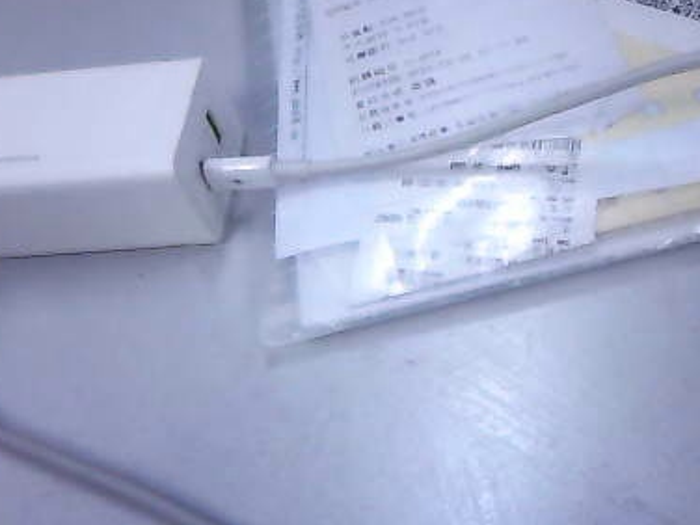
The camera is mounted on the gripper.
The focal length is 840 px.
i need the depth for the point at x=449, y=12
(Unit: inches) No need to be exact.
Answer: ~10 inches
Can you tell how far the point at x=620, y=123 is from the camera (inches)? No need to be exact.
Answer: ~8 inches
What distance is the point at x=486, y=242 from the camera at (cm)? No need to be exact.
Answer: ~20 centimeters
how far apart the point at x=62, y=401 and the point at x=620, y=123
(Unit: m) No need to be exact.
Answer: ~0.15 meters
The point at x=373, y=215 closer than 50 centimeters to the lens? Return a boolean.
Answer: True
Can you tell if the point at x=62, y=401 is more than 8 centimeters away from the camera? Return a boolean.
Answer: True
